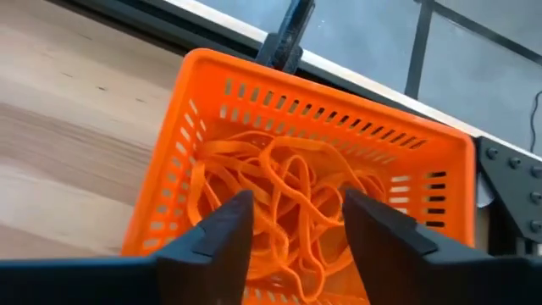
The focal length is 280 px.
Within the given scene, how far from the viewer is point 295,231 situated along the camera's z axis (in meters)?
0.16

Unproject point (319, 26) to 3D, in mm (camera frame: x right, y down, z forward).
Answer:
(202, -593, 1288)

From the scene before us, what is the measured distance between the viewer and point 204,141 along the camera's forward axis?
6.33 inches

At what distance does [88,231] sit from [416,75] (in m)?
1.51

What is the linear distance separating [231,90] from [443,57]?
1652 mm

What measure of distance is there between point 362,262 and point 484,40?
1.99 m

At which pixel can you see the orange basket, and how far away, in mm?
[212, 135], 165 mm

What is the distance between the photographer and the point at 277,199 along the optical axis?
0.15 meters

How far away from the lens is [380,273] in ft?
0.25

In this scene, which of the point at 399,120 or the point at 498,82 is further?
the point at 498,82

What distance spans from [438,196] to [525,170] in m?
0.10

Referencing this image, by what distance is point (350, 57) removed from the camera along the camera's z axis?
1288 mm

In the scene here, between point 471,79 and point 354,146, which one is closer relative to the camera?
point 354,146

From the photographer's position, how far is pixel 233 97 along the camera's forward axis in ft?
0.48

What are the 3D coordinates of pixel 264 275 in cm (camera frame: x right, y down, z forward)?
(-0.6, 6.6, 14.8)

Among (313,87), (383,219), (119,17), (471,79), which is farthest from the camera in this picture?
(471,79)

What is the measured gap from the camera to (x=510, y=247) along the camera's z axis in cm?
18.9

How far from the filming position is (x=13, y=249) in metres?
0.14
